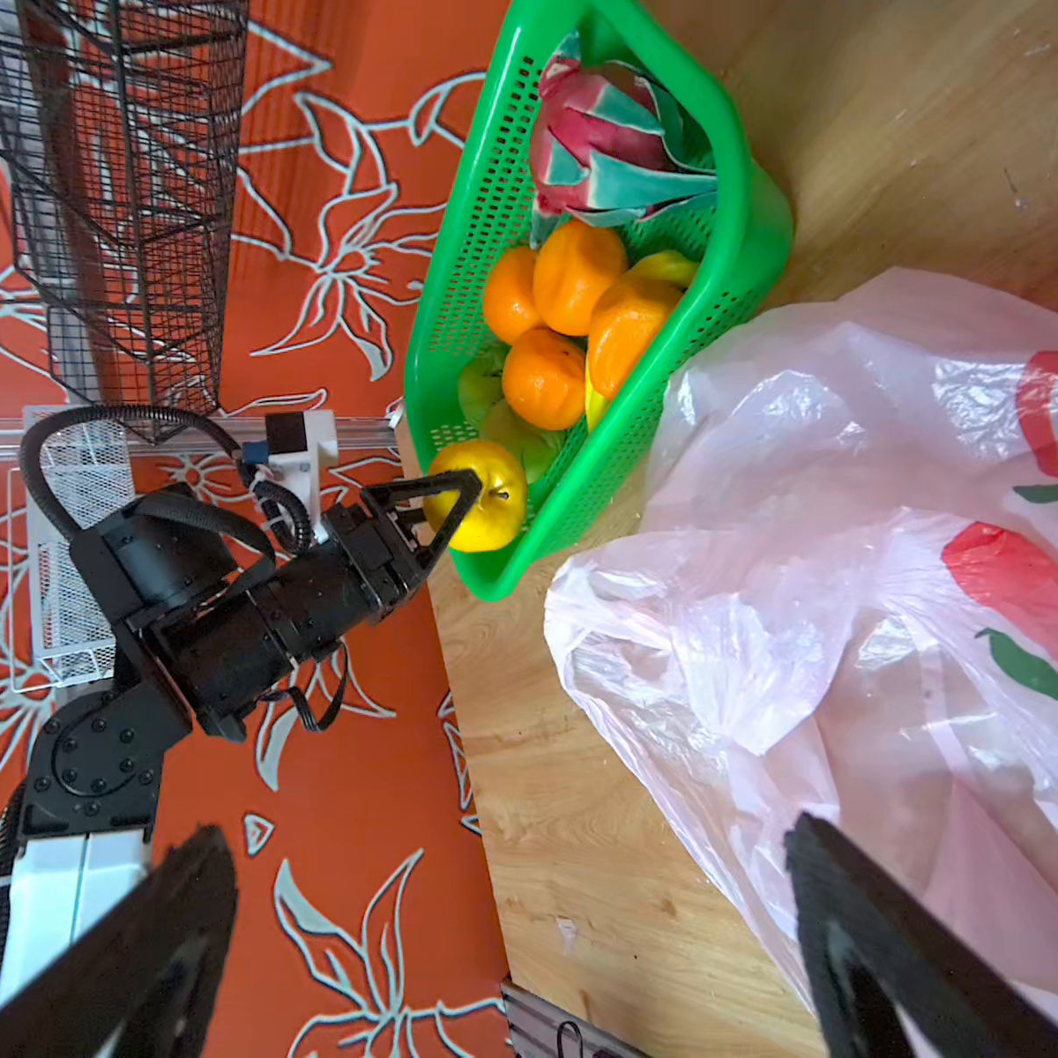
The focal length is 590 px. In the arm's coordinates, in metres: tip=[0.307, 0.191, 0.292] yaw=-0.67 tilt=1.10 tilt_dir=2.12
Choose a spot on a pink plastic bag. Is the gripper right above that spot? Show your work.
Pink plastic bag: pixel (972, 642)
Going straight down, the gripper lands at: (1030, 640)
Gap right in the picture ~ -0.018 m
Gap up in the picture ~ -0.008 m
Picture right, in the arm's axes = (cos(yaw), sin(yaw)) = (cos(-0.67), sin(-0.67)) = (0.784, -0.621)
Picture up, in the arm's axes = (-sin(yaw), cos(yaw)) = (0.621, 0.784)
Move = gap right * picture right + gap up * picture up = -0.018 * (0.784, -0.621) + (-0.008) * (0.621, 0.784) = (-0.019, 0.005) m
Target = tip + move = (0.307, 0.191) + (-0.019, 0.005) = (0.288, 0.196) m
Length of the move = sqrt((-0.019)**2 + 0.005**2) = 0.01965 m
Lined up (within 0.02 m)? 0.01965 < 0.02, so yes
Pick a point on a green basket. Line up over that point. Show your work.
Green basket: pixel (751, 210)
Going straight down, the gripper lands at: (1030, 640)
Gap right in the picture ~ -0.116 m
Gap up in the picture ~ 0.147 m
Picture right, in the arm's axes = (cos(yaw), sin(yaw)) = (cos(-0.67), sin(-0.67)) = (0.784, -0.621)
Picture up, in the arm's axes = (-sin(yaw), cos(yaw)) = (0.621, 0.784)
Move = gap right * picture right + gap up * picture up = -0.116 * (0.784, -0.621) + 0.147 * (0.621, 0.784) = (0.000, 0.187) m
Target = tip + move = (0.307, 0.191) + (0.000, 0.187) = (0.307, 0.378) m
Length of the move = sqrt(0.000**2 + 0.187**2) = 0.187 m
Lined up already (within 0.02 m)? 0.187 >= 0.02, so no
